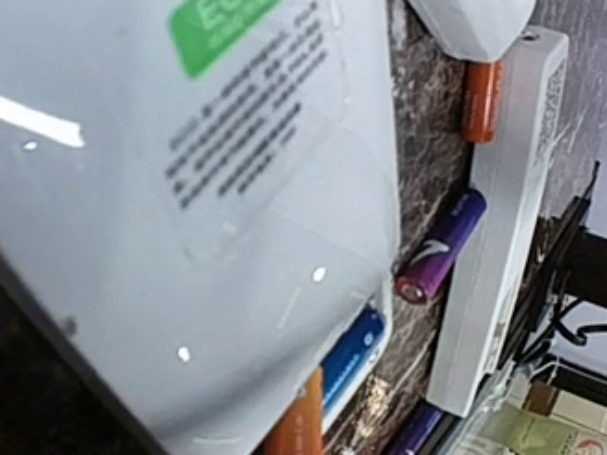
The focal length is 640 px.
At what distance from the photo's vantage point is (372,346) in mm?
121

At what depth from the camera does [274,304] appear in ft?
0.261

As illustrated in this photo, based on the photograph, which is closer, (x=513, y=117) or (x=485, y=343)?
(x=513, y=117)

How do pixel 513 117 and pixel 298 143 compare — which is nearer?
pixel 298 143

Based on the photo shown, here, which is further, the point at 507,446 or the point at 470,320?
the point at 507,446

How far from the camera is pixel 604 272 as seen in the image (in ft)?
1.757

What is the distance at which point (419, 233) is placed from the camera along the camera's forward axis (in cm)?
17.6

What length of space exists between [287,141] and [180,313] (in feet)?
0.071

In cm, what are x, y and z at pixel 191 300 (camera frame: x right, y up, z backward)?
(-1.2, -0.8, -6.6)

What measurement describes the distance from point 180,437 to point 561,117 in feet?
1.096

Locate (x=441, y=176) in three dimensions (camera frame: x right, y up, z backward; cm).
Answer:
(3.9, 1.4, -17.7)

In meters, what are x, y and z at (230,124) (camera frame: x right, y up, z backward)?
(-0.007, 0.010, -0.060)

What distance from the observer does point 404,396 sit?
0.759 feet

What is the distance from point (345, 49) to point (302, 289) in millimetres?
32

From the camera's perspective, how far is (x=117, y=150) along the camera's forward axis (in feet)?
0.166

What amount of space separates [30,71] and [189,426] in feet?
0.160

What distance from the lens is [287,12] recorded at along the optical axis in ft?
0.199

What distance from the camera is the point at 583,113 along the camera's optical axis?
0.449 metres

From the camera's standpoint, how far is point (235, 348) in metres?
0.076

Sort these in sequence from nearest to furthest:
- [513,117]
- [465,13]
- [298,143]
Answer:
[298,143], [465,13], [513,117]

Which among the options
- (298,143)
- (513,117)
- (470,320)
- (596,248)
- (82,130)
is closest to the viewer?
(82,130)

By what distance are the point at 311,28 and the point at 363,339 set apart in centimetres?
6.9
